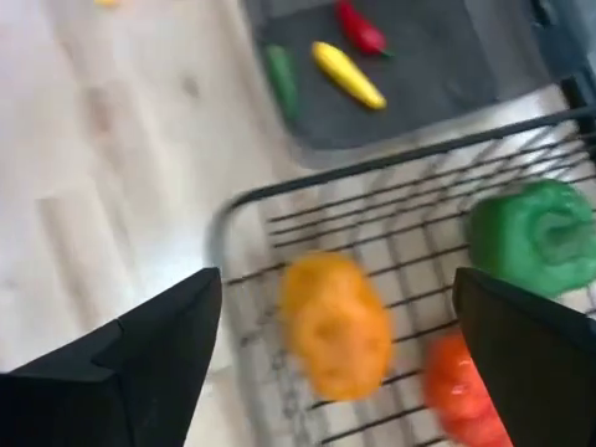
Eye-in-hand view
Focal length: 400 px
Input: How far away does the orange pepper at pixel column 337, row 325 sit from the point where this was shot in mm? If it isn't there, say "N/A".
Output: 228 mm
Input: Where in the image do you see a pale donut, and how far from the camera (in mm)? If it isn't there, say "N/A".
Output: N/A
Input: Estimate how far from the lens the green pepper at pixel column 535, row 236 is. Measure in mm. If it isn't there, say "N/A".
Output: 228 mm
